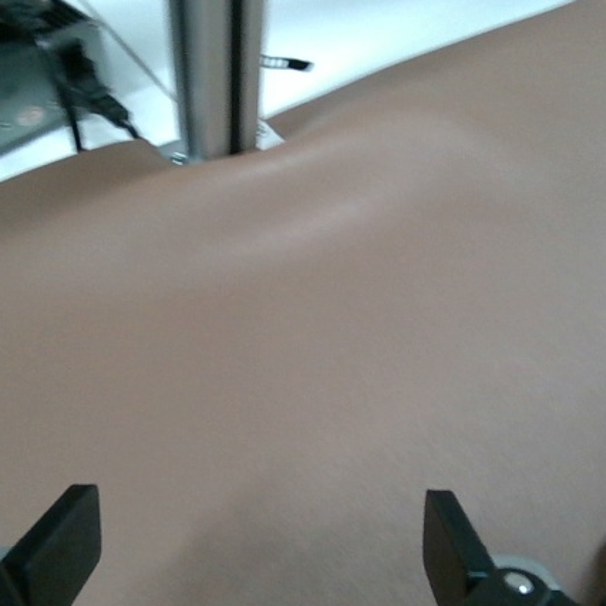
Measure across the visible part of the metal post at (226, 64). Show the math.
Real size: about 4.5 cm
Edge pixels: (174, 64), (259, 64)
Size in the image = 259 - 174 = 85 px
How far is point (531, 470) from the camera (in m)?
0.248
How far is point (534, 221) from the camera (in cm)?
34.2
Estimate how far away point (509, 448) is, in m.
0.253
